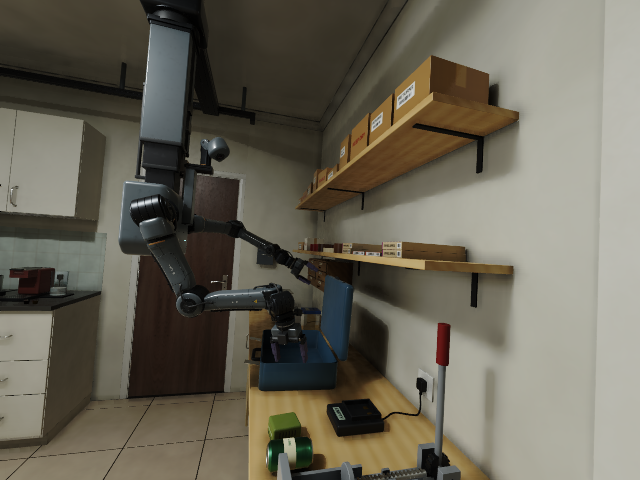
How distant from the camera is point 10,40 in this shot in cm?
187.3

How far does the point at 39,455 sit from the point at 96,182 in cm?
188.6

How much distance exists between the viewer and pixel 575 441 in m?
0.547

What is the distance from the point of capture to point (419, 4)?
1.220 meters

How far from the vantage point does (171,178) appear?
1.127 m

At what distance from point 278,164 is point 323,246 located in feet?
4.472

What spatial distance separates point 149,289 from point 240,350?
0.980 m

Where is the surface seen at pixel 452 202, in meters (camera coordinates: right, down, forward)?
(0.448, -0.127, 0.931)

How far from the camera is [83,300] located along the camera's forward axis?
207.0cm

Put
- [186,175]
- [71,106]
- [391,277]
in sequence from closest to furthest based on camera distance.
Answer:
1. [186,175]
2. [391,277]
3. [71,106]

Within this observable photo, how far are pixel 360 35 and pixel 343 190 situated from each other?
929mm

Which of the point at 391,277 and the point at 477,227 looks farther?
the point at 391,277

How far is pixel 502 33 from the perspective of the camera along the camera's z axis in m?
0.783

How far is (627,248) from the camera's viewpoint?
1.585 feet

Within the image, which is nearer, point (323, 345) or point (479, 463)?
point (479, 463)

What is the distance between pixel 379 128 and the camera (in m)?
0.982

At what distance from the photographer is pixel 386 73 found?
4.899ft

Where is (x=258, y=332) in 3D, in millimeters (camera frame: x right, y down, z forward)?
(-407, 612, 1822)

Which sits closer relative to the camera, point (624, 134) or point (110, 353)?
point (624, 134)

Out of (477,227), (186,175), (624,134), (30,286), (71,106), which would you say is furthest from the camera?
(71,106)

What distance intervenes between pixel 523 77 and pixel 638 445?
80.1 cm

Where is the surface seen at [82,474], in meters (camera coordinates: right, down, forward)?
(-1.362, 1.345, 1.579)

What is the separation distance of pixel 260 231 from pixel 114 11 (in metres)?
1.744
